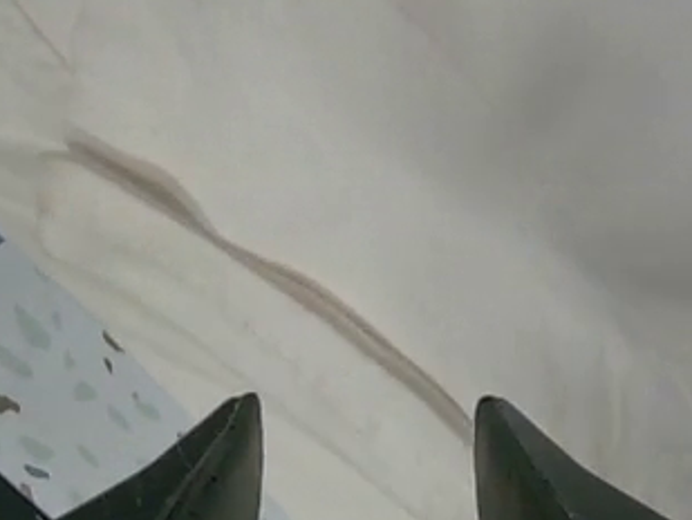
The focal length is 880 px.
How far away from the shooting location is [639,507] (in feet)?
0.305

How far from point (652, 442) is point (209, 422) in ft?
0.393

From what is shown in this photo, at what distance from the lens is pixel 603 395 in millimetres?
205

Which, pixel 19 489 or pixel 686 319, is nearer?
pixel 686 319

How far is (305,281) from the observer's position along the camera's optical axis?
24.2cm

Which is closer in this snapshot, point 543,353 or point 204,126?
point 543,353

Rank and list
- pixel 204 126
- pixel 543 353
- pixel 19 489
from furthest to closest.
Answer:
pixel 19 489, pixel 204 126, pixel 543 353

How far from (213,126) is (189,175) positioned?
0.065 ft

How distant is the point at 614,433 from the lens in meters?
0.207

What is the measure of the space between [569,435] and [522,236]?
53 millimetres

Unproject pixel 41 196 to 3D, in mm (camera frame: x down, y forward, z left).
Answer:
(-19, 271, 92)

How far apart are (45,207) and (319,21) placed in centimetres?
11.8

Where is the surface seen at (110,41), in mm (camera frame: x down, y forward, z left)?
(-57, 238, 62)

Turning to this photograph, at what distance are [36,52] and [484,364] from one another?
15.2 centimetres

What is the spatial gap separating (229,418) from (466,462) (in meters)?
0.121

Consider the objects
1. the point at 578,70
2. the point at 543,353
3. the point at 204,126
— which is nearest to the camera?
the point at 578,70

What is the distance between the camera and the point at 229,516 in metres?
0.113

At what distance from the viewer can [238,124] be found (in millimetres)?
229

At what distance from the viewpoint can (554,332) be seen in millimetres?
205

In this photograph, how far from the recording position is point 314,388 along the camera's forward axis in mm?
257

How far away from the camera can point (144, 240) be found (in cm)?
25.6

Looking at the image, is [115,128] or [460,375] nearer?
[460,375]

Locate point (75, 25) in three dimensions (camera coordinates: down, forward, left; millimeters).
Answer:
(-63, 242, 73)
